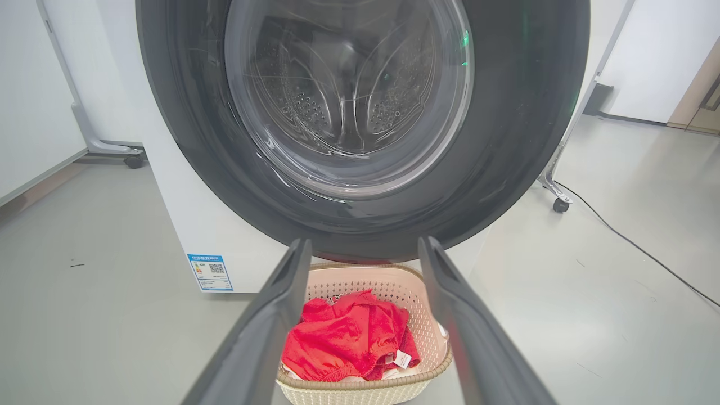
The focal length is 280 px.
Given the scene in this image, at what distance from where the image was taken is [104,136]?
2.772 feet

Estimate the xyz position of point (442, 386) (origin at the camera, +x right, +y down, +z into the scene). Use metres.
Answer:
(0.146, 0.341, 0.477)

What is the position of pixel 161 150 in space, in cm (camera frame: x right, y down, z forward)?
(-27.2, -5.9, 36.9)

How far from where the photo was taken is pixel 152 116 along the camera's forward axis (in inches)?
13.61

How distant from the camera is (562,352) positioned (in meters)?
0.579

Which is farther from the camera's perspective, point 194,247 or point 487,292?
point 487,292

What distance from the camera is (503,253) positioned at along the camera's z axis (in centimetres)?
80.9

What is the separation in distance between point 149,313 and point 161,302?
0.079ft

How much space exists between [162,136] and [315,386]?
37.5 cm

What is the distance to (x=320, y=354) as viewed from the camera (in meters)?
0.402

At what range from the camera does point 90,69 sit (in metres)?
0.727

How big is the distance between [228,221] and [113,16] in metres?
0.297

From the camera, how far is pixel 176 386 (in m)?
0.402

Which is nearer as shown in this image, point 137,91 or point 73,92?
point 137,91

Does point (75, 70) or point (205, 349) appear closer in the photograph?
point (205, 349)

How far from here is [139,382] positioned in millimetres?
396

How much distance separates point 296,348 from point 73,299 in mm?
431
